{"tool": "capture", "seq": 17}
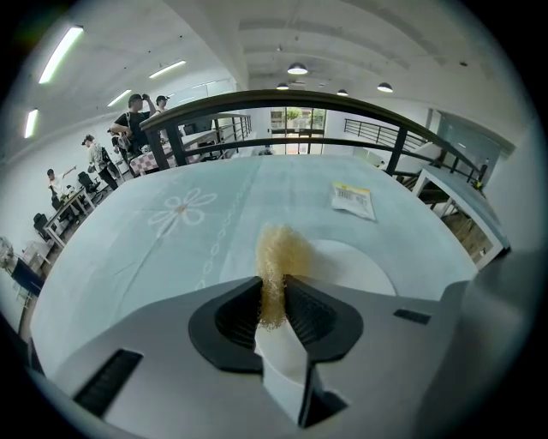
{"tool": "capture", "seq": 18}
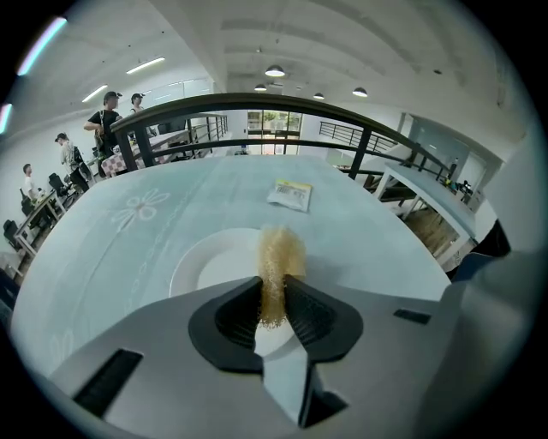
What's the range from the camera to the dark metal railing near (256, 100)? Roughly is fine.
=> 472 mm
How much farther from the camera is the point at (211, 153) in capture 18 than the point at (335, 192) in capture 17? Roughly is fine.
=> 2211 mm
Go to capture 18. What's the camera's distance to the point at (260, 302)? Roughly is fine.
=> 99 mm
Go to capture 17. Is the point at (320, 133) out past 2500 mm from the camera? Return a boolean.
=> true
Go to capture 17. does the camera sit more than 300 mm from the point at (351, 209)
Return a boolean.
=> false
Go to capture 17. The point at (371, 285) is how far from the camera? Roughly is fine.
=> 115 mm
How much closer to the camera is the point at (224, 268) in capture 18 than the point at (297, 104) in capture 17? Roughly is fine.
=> 325 mm
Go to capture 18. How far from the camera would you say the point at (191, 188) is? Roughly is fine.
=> 287 mm
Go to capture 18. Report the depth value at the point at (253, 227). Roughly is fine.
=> 204 mm
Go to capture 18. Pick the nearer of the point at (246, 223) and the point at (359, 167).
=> the point at (246, 223)
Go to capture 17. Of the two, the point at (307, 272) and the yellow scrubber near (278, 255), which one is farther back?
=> the point at (307, 272)
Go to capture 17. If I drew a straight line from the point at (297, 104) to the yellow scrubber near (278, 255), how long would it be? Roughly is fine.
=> 647 mm
